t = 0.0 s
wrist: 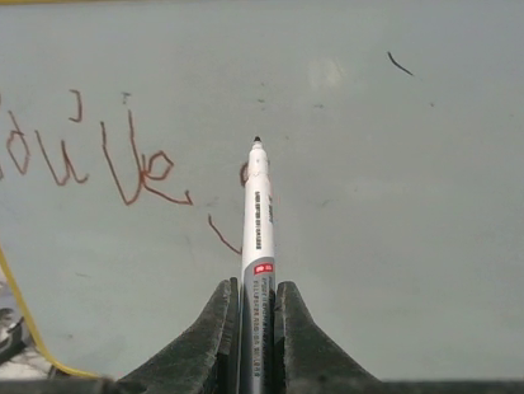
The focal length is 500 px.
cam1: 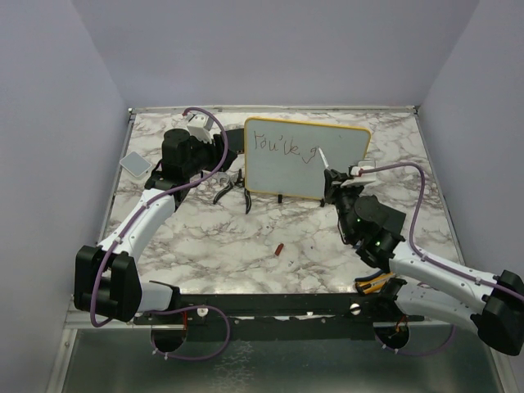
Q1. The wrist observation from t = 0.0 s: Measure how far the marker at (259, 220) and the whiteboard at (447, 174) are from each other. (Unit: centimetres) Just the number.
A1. 9.7

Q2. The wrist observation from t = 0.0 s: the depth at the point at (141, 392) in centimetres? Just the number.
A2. 7.1

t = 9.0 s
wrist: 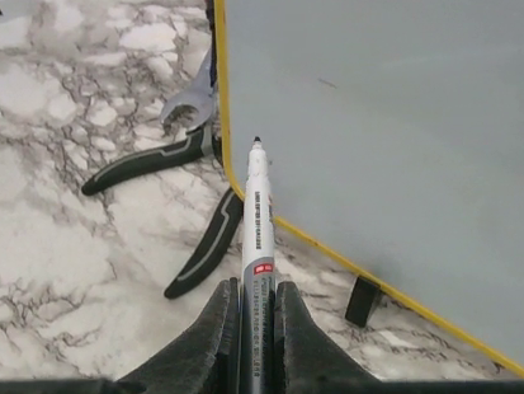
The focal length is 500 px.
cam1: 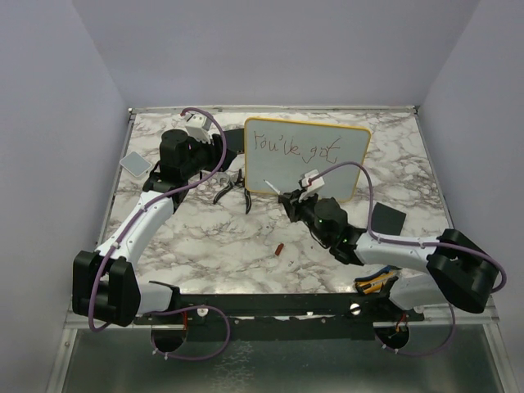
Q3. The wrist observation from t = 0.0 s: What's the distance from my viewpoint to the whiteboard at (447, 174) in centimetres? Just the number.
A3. 21.4

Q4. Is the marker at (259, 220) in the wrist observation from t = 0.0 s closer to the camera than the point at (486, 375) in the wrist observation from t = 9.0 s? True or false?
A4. True.

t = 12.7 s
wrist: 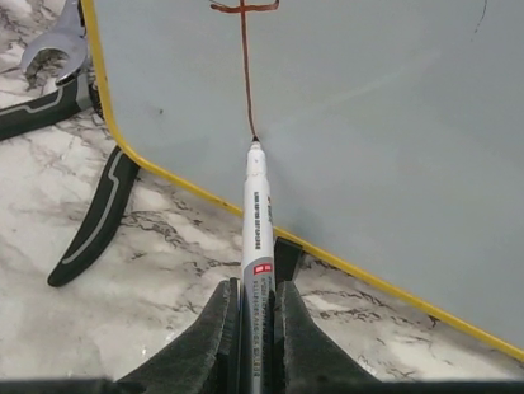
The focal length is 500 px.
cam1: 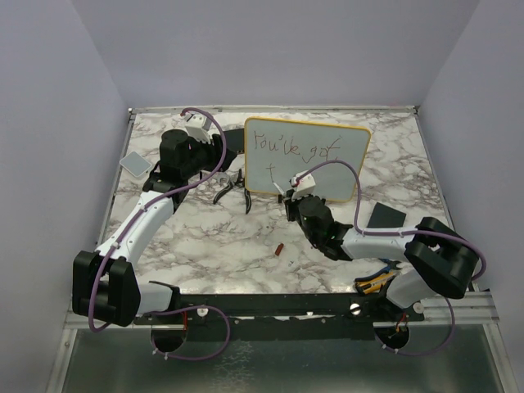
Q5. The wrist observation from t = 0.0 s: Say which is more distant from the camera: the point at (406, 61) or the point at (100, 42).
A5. point at (100, 42)

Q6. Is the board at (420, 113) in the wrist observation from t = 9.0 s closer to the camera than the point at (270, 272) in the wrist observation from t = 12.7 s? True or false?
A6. False.

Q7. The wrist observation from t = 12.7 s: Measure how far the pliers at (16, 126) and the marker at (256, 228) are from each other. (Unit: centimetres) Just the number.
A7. 21.2

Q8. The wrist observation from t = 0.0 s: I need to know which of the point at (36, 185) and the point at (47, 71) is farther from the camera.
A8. point at (36, 185)

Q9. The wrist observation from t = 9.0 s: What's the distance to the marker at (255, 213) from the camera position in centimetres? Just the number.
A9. 16.9

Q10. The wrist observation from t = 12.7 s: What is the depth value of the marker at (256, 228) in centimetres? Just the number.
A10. 16.3

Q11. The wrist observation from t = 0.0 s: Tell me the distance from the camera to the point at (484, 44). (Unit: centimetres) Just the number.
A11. 18.7

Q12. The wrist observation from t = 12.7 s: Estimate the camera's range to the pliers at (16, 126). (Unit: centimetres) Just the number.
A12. 30.7

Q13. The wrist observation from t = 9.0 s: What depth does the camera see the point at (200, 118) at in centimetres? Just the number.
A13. 38.8

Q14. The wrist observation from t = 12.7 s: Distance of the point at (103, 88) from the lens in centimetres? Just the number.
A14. 25.1

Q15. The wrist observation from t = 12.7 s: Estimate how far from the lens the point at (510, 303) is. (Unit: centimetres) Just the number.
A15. 19.7

